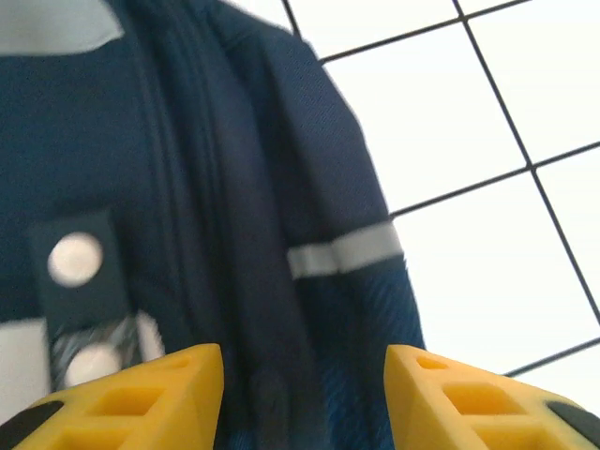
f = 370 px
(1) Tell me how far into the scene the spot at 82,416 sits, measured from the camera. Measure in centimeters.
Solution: 6.1 cm
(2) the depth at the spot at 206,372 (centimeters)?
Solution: 8.1 cm
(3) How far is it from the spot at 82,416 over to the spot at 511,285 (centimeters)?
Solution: 20.6 cm
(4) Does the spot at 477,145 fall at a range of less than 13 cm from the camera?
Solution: No
